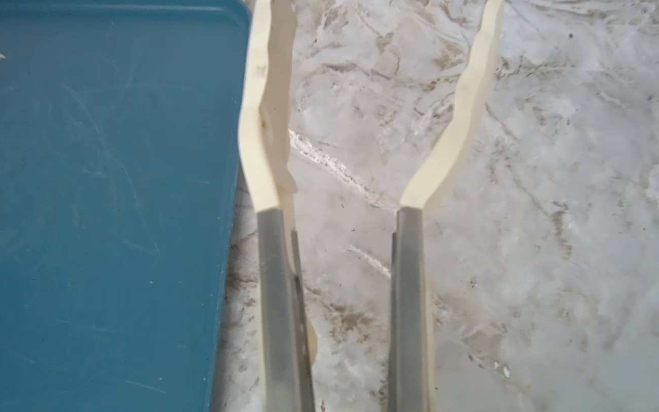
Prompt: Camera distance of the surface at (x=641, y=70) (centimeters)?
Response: 25.5 cm

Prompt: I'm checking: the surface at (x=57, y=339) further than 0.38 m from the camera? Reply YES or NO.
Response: NO

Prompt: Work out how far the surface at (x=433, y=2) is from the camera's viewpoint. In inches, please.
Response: 11.6 in

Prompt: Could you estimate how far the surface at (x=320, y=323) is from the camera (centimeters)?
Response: 18.6 cm

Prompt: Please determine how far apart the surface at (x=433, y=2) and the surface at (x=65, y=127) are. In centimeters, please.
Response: 28.6 cm

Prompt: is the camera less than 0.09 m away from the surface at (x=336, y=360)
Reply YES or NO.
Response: NO

